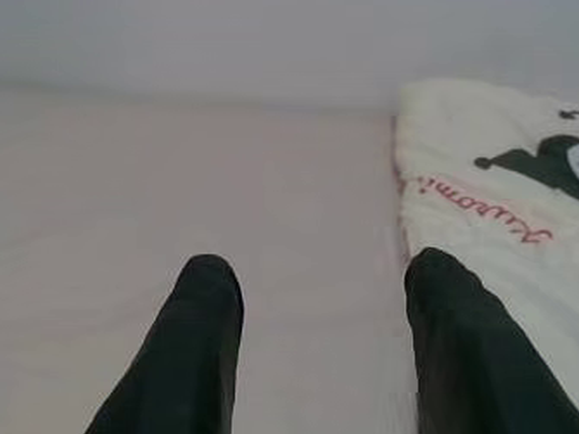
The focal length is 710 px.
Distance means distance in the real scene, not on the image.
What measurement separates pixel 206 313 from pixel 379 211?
0.682m

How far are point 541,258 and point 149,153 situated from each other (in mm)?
443

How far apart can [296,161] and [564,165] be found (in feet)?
0.982

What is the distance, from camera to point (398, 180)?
805mm

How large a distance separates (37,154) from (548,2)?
65.2cm

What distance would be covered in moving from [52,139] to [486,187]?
0.501m

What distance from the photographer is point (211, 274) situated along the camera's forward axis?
92 millimetres

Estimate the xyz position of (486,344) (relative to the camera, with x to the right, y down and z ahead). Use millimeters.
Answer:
(21, 14, 78)

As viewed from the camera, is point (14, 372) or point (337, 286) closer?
point (14, 372)

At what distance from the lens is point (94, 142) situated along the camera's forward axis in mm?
833

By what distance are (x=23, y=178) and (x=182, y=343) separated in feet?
2.468

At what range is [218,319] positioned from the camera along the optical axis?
8.4 cm

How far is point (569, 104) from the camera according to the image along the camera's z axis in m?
0.872

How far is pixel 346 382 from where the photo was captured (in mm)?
563

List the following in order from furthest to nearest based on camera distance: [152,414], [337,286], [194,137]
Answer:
[194,137], [337,286], [152,414]

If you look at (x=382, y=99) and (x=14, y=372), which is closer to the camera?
(x=14, y=372)

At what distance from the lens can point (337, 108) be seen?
3.151 feet

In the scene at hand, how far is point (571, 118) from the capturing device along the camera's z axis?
848 millimetres

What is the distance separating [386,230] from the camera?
72.9 centimetres

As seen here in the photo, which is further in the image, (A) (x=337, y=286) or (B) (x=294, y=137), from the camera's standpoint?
(B) (x=294, y=137)

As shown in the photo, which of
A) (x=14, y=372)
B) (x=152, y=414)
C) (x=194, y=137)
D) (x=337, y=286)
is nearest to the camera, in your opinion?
(x=152, y=414)

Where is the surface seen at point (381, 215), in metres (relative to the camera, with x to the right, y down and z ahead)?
(0.096, -0.002, 0.752)

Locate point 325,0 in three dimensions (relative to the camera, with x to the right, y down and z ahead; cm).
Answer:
(4.6, -27.4, 89.1)
